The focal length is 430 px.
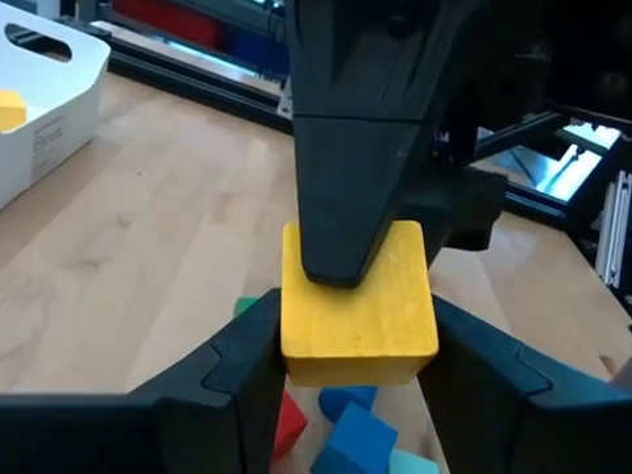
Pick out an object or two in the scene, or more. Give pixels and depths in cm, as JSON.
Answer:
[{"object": "yellow cube", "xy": [358, 316], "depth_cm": 8.2}]

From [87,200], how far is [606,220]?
0.605m

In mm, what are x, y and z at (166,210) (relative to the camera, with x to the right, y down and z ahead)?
(-121, -22, 343)

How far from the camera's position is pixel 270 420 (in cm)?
8.5

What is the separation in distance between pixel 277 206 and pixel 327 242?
324 millimetres

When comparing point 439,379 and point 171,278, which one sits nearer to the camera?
point 439,379

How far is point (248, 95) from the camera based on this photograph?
0.577m

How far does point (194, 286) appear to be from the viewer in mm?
289

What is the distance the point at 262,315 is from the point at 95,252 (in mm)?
236

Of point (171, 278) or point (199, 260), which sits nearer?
point (171, 278)

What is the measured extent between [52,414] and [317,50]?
0.086m

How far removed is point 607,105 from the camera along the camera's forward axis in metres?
0.139

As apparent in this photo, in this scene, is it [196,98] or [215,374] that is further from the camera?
[196,98]

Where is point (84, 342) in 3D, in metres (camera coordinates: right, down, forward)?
(-0.126, 0.058, 0.229)

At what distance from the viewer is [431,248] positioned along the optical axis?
12.8cm

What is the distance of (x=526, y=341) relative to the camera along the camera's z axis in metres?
0.375

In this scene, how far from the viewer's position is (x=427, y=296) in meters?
0.084

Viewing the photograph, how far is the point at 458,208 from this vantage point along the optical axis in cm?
13.5
